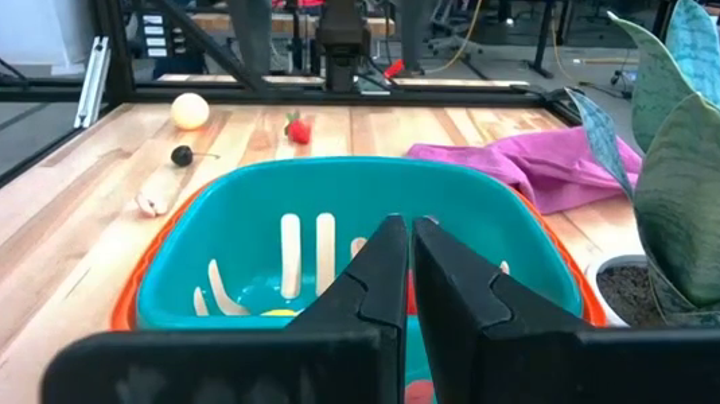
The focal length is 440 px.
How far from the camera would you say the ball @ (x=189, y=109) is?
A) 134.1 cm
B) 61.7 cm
B
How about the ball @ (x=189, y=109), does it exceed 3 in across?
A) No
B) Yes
A
